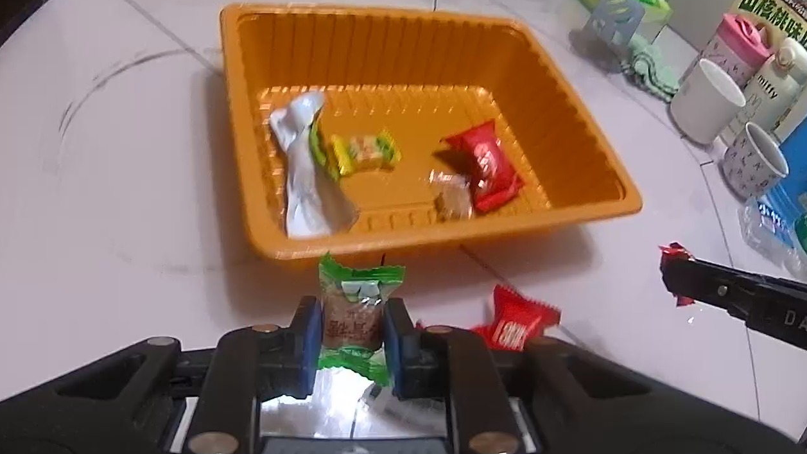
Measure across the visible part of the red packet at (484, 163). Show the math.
Real span ≈ 6.3 cm
Edges: (468, 129), (503, 204)
Span in pixels = √((503 − 468)² + (204 − 129)²) = 83 px
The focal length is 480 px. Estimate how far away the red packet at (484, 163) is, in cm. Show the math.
Depth = focal length × real span / span in pixels = 480 × 6.3 / 83 = 36.4 cm
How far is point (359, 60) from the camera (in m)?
0.39
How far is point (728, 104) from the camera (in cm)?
44.5
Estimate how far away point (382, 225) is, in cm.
32.3
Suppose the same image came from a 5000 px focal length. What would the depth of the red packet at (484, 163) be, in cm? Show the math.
Depth = focal length × real span / span in pixels = 5000 × 6.3 / 83 = 379.5 cm
